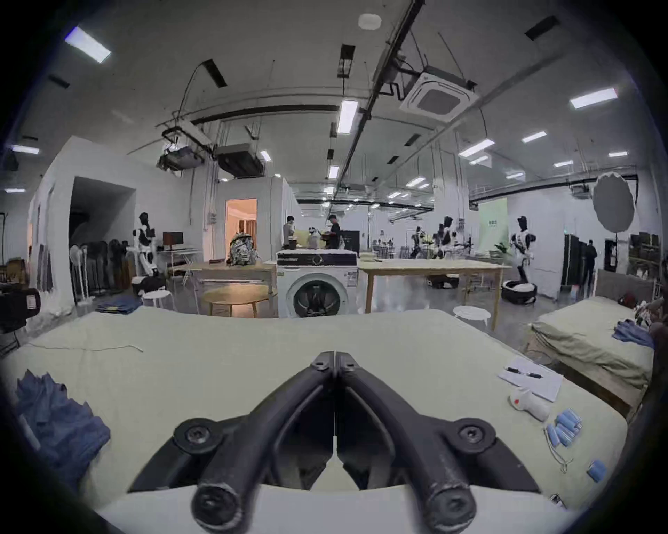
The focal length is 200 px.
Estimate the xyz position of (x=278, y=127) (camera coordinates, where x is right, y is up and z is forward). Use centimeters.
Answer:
(-199.8, 503.0, 579.9)

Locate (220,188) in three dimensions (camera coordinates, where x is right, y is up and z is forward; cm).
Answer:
(-386.6, 269.1, 570.5)

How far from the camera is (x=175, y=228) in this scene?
4584 mm

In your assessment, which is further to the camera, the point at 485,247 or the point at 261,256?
the point at 261,256

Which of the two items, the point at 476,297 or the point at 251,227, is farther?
the point at 251,227

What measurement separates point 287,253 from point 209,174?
596.3 centimetres

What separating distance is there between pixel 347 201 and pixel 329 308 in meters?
7.210

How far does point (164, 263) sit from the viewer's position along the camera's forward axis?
4091mm

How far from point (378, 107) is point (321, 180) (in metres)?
4.318

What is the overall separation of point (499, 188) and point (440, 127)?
4.229 metres

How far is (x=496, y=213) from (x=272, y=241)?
21.214 feet

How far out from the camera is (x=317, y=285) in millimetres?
1468

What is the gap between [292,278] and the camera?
139.6 centimetres

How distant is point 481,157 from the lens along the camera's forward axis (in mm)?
5933

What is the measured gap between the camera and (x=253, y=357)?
0.551 m

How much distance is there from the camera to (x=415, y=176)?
7.318m

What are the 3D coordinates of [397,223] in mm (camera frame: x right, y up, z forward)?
(2619, 1778, 7726)

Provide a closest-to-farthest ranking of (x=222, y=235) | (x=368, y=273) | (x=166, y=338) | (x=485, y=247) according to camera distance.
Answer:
(x=166, y=338)
(x=368, y=273)
(x=485, y=247)
(x=222, y=235)

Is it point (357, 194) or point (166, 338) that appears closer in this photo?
point (166, 338)

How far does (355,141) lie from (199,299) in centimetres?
513.8

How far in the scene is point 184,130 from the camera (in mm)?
2684

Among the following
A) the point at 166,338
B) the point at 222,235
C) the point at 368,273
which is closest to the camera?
the point at 166,338

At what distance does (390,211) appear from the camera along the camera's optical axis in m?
7.891
